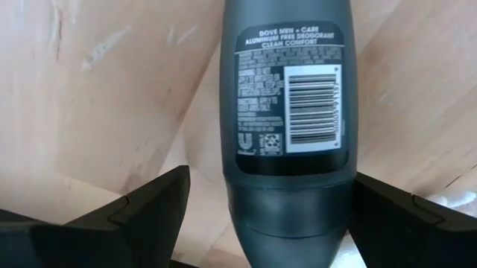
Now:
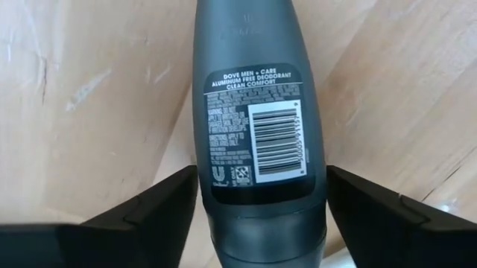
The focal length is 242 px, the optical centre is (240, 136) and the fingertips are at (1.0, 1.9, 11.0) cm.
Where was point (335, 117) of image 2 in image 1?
[368, 92]
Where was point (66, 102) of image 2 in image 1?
[81, 60]
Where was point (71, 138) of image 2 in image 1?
[85, 100]
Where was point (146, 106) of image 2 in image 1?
[166, 69]
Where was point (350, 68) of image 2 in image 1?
[390, 39]
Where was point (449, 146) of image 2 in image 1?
out of view
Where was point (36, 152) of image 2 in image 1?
[48, 115]
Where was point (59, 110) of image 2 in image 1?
[74, 69]
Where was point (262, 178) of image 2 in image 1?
[293, 148]
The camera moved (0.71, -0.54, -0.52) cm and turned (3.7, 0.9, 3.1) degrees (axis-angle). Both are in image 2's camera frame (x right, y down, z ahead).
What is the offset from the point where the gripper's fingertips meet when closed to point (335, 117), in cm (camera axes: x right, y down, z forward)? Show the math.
In image 1: (368, 92)
Lens distortion: small
Corrected for the turn = (368, 92) rotated by (-3.7, -0.9, -3.1) degrees = (360, 102)
Shift in x = 360 - 335 = 25 px
Pixels from centre = 360 - 240 = 120 px
Depth = (focal length × move right - pixels from centre × move ahead) / shift = (242 × 0.71 - 120 × (-0.52)) / 25 = (171.82 - (-62.4)) / 25 = 234.22 / 25 = 9.4 cm
Right of the camera = (x - centre x) × depth / focal length = (335 - 240) × 9.4 / 242 = 3.7 cm
Down from the camera = (y - centre y) × depth / focal length = (117 - 136) × 9.4 / 242 = -0.7 cm
Offset = (right, down, depth) - fingertips = (3.7, -0.7, 9.4) - (1.0, 1.9, 11.0) = (2.7, -2.6, -1.6) cm
If I closed now, would that point be between the fingertips? no
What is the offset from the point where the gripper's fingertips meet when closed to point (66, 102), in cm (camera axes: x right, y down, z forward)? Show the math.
In image 1: (81, 60)
Lens distortion: small
Corrected for the turn = (81, 60) rotated by (-3.7, -0.9, -3.1) degrees = (75, 85)
Shift in y = 85 - 102 = -17 px
Pixels from centre = 85 - 136 = -51 px
Depth = (focal length × move down - pixels from centre × move ahead) / shift = (242 × (-0.54) - (-51) × (-0.52)) / (-17) = (-130.68 - 26.52) / (-17) = -157.2 / (-17) = 9.2 cm
Right of the camera = (x - centre x) × depth / focal length = (66 - 240) × 9.2 / 242 = -6.6 cm
Down from the camera = (y - centre y) × depth / focal length = (102 - 136) × 9.2 / 242 = -1.3 cm
Offset = (right, down, depth) - fingertips = (-6.6, -1.3, 9.2) - (1.0, 1.9, 11.0) = (-7.6, -3.2, -1.8) cm
If I closed now, would that point be between the fingertips? no
